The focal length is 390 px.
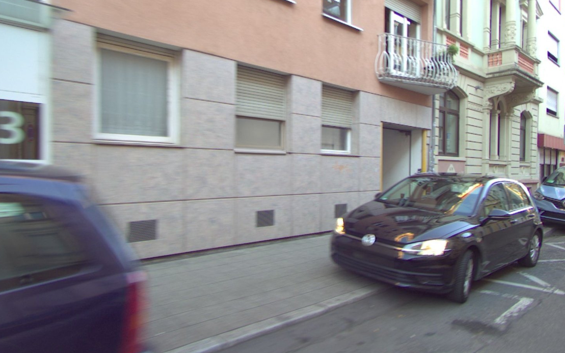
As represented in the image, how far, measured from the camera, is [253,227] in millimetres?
6674

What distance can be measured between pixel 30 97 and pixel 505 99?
16.0 meters

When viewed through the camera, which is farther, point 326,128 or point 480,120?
point 480,120

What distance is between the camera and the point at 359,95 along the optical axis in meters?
8.83

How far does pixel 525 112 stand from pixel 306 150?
14.9m

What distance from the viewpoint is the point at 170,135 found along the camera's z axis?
581 cm

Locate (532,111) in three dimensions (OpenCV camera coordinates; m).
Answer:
(11.06, -2.77, 17.66)

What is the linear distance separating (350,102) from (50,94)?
6.12m

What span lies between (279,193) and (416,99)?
540 centimetres

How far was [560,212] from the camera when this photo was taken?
10.1m

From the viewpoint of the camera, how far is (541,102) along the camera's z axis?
1826 cm

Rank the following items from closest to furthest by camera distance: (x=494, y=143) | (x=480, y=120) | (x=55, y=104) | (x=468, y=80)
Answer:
(x=55, y=104) → (x=468, y=80) → (x=480, y=120) → (x=494, y=143)

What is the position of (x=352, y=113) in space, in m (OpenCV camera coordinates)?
(1.57, -1.38, 8.87)

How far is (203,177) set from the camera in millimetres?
5974

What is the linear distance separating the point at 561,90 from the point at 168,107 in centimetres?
2279

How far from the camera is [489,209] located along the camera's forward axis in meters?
5.08

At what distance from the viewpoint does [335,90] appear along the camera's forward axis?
850cm

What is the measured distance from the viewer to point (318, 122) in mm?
7769

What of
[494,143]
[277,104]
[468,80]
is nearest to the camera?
[277,104]

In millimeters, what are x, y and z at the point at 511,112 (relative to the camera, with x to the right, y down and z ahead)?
(8850, -2389, 15391)

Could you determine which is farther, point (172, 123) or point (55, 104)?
point (172, 123)

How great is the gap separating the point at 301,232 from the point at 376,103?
3652 mm

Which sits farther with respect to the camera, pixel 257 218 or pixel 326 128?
pixel 326 128
